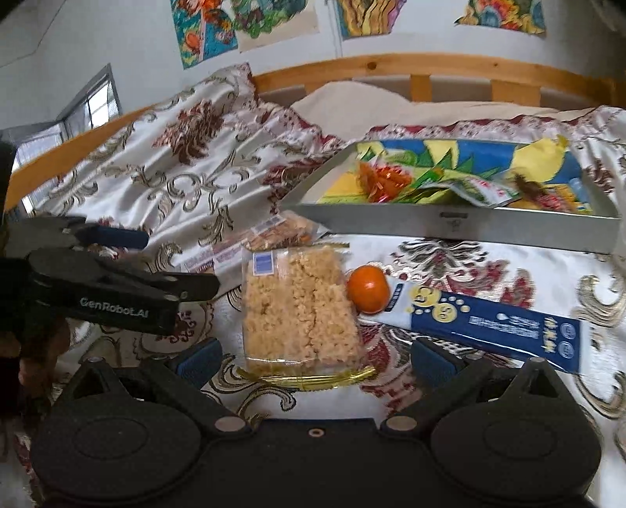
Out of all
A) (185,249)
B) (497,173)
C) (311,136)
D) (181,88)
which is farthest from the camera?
(181,88)

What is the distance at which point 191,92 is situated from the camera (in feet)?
1.62

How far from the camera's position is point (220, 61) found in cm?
69.3

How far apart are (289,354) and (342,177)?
1.040ft

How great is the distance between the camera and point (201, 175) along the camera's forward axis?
469mm

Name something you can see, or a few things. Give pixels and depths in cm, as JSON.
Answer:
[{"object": "long peanut bar packet", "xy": [250, 242], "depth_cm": 24.5}, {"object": "crumpled white bedspread", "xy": [176, 176], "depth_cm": 43.0}, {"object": "blue box", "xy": [493, 324], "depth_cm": 16.6}, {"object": "grey box", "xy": [450, 229], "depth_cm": 23.0}, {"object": "wooden bed rail", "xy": [430, 67], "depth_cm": 48.5}]

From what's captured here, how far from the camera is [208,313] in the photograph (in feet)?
0.75

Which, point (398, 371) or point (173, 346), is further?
point (173, 346)

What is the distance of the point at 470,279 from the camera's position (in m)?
0.20

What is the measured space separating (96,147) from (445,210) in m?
0.61

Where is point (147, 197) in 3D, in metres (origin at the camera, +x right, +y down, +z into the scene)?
(-0.252, -0.108, 0.376)

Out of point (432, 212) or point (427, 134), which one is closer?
point (432, 212)

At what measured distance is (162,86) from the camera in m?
0.81

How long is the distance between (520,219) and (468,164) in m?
0.21

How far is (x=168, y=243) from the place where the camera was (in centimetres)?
27.2

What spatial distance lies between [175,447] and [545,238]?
0.883 ft

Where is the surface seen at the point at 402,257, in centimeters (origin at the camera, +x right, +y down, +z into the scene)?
(7.1, -1.0, 23.3)

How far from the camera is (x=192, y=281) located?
168mm
